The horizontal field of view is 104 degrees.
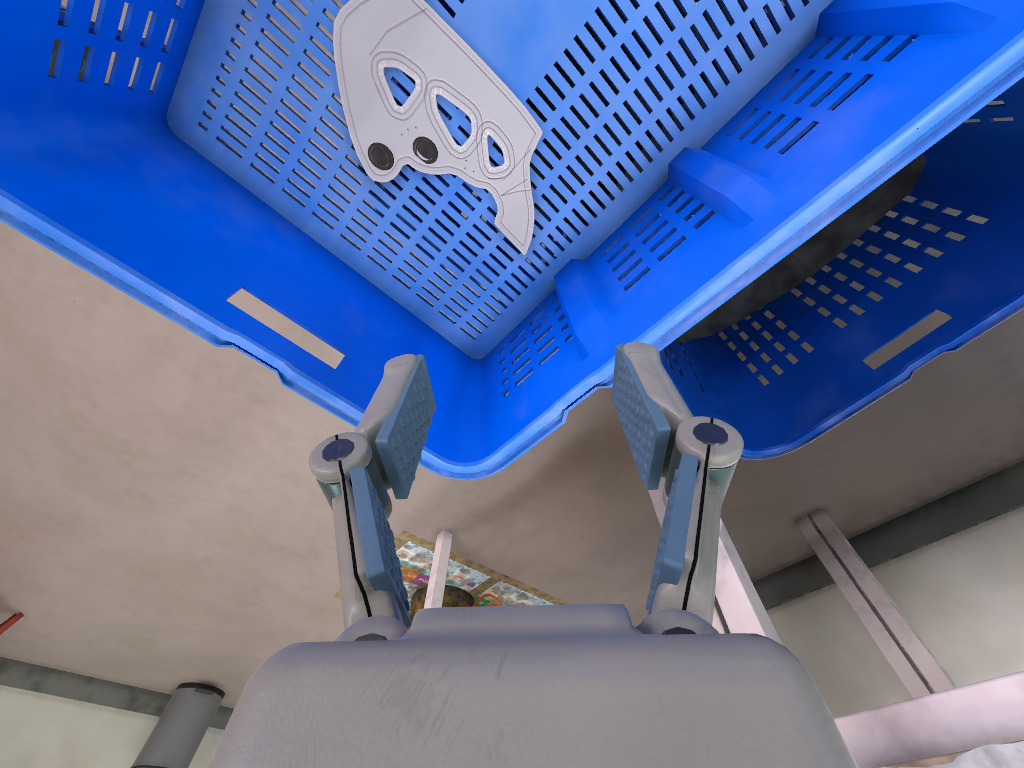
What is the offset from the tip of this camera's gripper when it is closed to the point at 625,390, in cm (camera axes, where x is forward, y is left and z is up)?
(-0.9, -3.3, 0.1)

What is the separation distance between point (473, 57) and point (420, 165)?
0.093m

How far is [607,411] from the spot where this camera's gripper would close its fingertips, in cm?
95.5

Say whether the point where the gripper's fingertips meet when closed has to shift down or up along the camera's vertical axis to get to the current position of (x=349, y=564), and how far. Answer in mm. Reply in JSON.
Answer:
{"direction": "down", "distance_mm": 34}

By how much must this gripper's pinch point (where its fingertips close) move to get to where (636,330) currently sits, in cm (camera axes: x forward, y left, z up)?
(16.6, -9.1, 4.4)

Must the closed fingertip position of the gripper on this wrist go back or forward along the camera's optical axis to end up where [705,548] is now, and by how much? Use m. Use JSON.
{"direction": "back", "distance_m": 0.056}

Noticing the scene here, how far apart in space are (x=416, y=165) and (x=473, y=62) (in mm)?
93

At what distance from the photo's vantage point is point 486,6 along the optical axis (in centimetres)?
30.6

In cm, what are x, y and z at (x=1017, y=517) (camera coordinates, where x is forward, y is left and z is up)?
(110.1, -139.9, -36.9)

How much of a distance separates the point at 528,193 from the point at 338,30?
0.629 feet

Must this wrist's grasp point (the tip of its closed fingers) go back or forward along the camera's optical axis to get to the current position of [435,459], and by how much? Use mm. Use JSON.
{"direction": "forward", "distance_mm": 230}

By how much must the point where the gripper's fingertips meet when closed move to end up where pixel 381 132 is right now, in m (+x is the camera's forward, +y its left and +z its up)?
(0.215, 0.118, 0.225)

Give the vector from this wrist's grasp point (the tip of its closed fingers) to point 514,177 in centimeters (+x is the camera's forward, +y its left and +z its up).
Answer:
(23.4, 0.1, 19.5)

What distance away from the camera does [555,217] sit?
39.4 cm

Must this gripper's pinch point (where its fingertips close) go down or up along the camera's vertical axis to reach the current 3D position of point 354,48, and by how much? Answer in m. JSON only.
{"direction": "up", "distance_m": 0.273}

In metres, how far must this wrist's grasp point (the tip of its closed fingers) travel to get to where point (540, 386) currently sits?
0.228

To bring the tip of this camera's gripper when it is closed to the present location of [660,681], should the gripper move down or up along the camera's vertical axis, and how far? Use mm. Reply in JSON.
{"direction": "down", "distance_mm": 31}

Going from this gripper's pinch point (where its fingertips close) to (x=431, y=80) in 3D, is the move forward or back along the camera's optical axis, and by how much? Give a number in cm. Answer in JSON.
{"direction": "forward", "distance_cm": 19.4}

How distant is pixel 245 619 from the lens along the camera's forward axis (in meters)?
1.760

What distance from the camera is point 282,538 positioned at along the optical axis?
4.606ft
